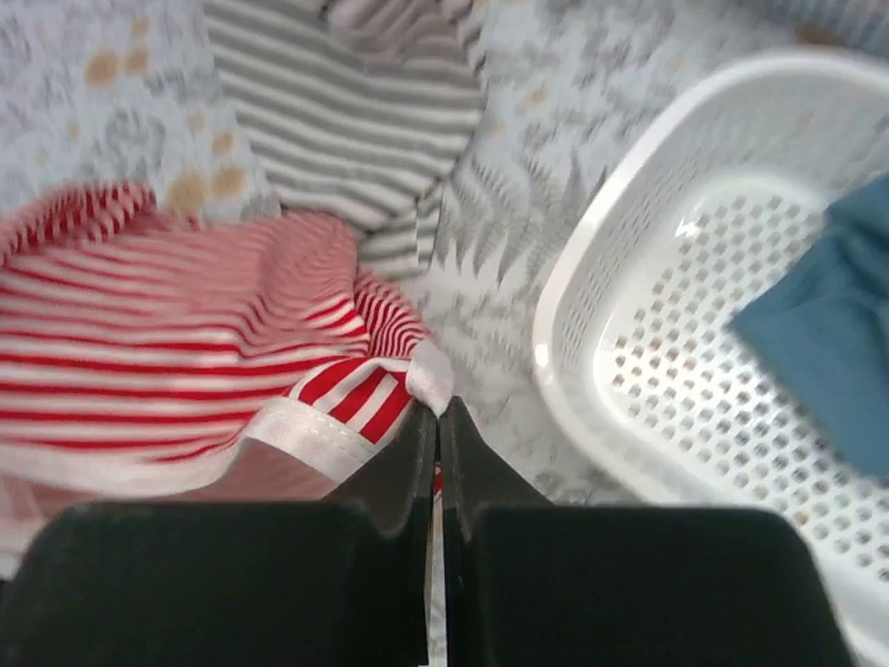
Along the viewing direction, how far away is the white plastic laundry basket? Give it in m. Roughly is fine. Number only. 0.34
